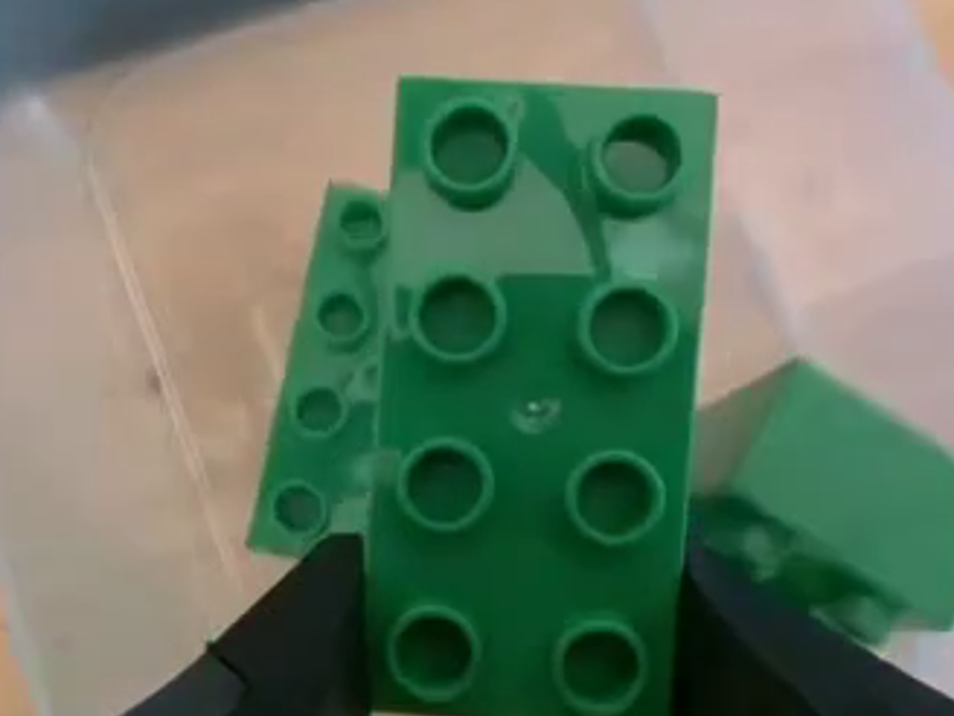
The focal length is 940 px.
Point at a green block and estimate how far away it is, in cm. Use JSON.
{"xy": [551, 176], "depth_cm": 9.2}
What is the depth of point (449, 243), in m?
0.093
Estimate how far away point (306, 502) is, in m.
0.166
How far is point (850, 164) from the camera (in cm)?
20.1
